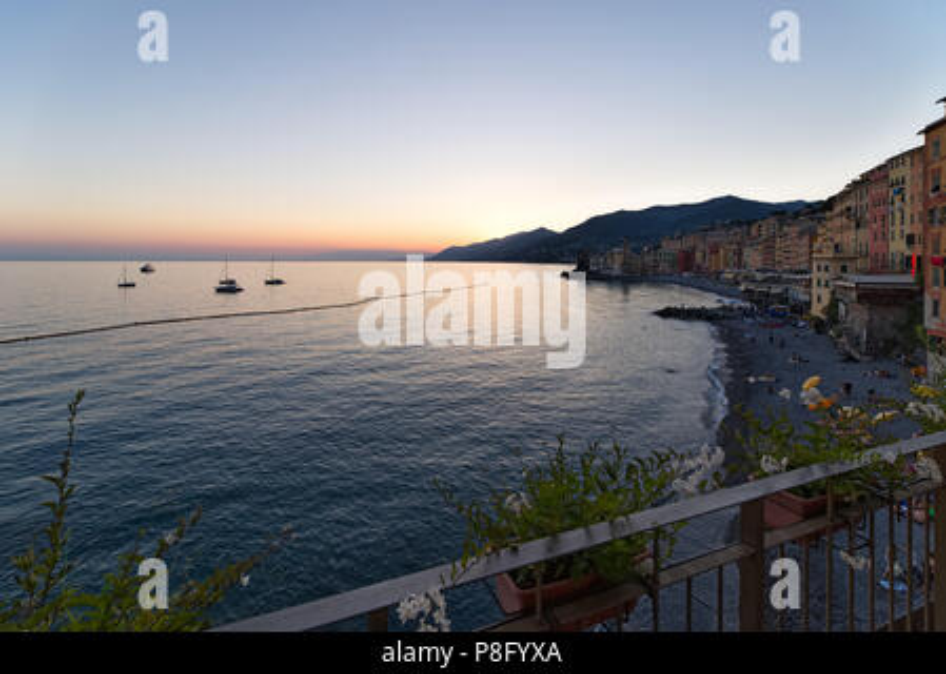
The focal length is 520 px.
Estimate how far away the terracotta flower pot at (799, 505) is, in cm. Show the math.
Edges: (765, 502), (826, 509)
Physical size ~ 35.1 cm
Size in the image = sqrt((826 - 765)**2 + (509 - 502)**2) = 61 px
Distance from the camera = focal length * physical size / size in the image = 520 * 35.1 / 61 = 299.2 cm
